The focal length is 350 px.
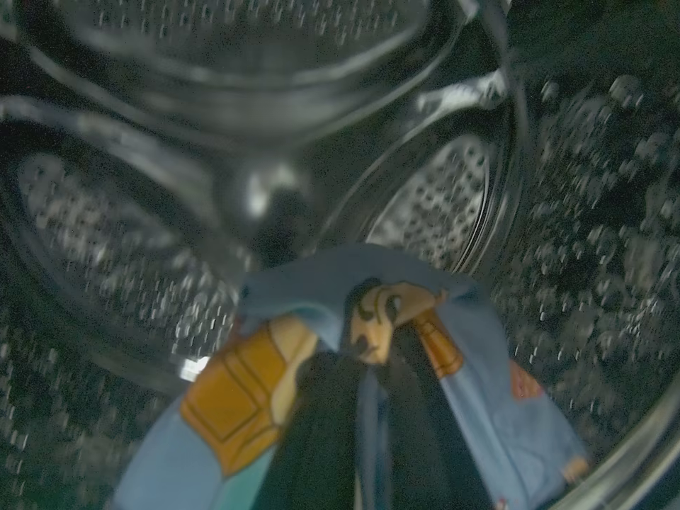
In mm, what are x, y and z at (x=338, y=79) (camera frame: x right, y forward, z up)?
(-2, 283, 145)

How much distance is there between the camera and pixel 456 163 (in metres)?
0.334

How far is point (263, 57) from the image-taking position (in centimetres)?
26.9

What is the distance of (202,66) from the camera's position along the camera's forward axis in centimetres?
26.8

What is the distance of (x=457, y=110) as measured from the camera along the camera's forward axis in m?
0.305

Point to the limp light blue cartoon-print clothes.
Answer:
(312, 283)

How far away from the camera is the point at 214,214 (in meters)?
0.346

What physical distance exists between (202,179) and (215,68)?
0.099m

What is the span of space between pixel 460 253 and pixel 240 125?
256mm

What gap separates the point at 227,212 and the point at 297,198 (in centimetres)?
6.9

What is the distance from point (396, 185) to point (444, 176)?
5.0cm

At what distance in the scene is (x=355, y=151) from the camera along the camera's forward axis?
31.4cm

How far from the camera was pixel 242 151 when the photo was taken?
0.311 metres

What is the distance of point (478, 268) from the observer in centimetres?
36.7

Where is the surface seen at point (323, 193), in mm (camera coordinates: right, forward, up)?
(-16, 327, 58)
